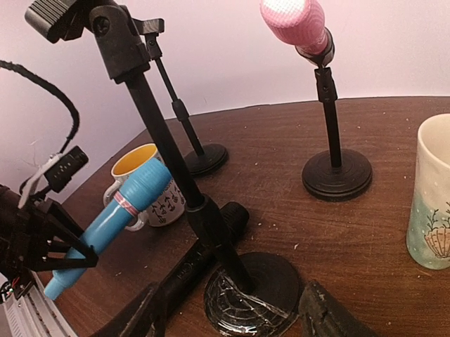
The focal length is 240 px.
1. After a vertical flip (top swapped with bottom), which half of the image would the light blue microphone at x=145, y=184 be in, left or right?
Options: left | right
left
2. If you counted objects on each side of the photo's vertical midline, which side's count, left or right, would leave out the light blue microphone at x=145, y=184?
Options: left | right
right
